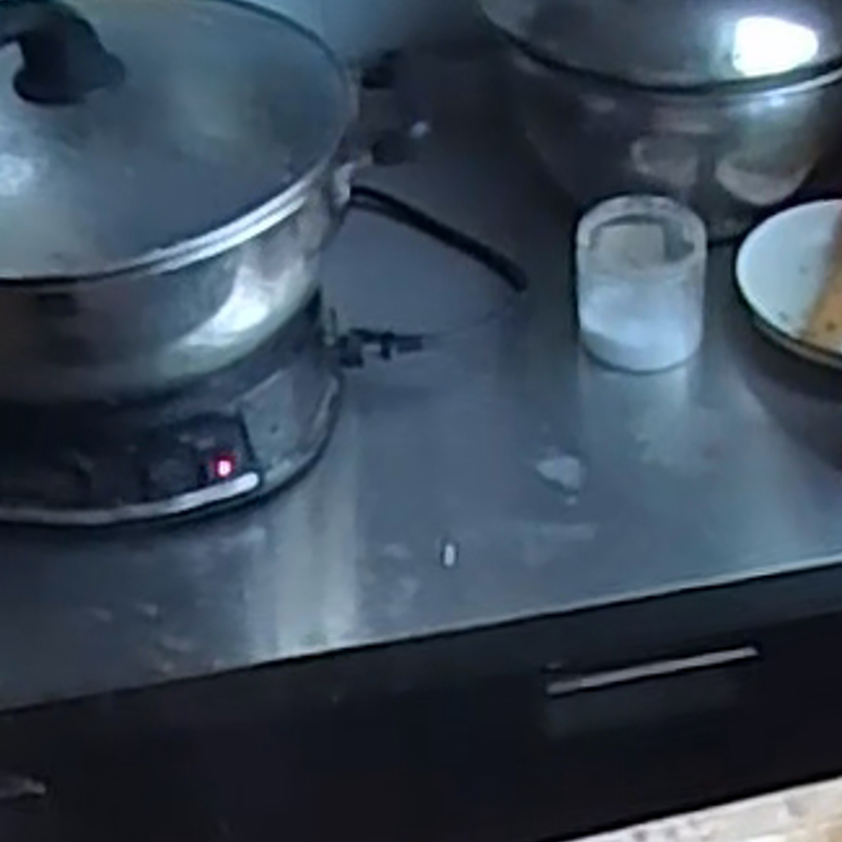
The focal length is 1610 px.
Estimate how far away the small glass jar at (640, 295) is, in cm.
108.2
